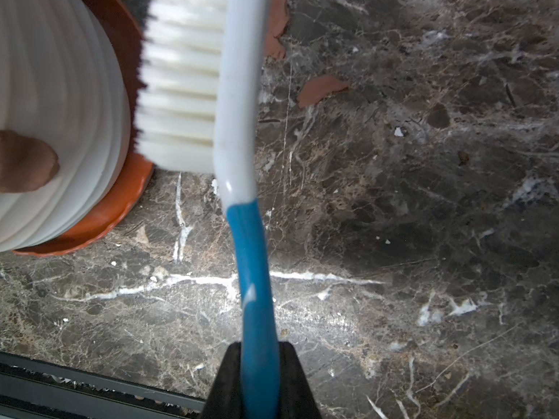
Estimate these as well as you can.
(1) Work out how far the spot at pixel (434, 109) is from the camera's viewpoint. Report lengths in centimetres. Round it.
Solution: Its depth is about 20 centimetres.
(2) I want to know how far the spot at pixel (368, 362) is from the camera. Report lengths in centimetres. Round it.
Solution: About 20 centimetres.
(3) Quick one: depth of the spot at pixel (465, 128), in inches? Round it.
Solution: Roughly 8 inches.
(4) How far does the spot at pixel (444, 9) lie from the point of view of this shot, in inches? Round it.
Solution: Roughly 8 inches.
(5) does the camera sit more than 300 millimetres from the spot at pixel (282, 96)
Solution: No.
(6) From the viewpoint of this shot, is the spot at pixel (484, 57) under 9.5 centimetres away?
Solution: No.
